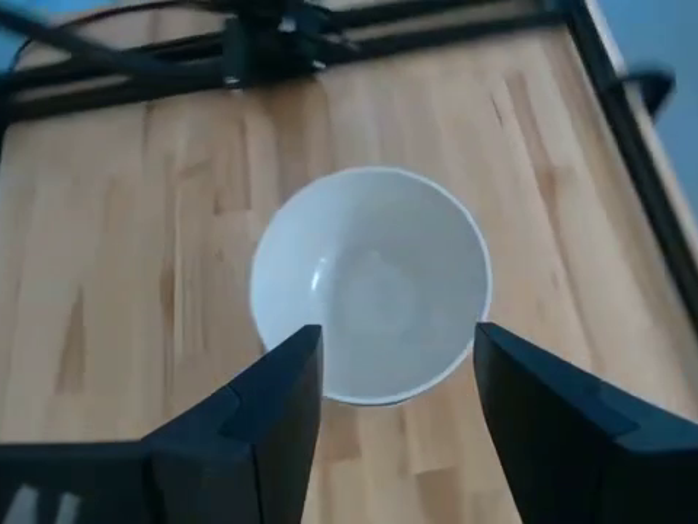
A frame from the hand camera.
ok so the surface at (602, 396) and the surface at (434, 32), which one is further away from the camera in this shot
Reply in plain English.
Comparing the surface at (602, 396) with the surface at (434, 32), the object at greater depth is the surface at (434, 32).
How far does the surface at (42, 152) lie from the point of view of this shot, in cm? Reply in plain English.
From the lens, the surface at (42, 152) is about 60.8 cm away.
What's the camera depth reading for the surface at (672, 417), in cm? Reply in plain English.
The surface at (672, 417) sits 6.1 cm from the camera.
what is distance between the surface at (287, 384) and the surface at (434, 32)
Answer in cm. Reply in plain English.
The distance from the surface at (287, 384) to the surface at (434, 32) is 61.8 cm.
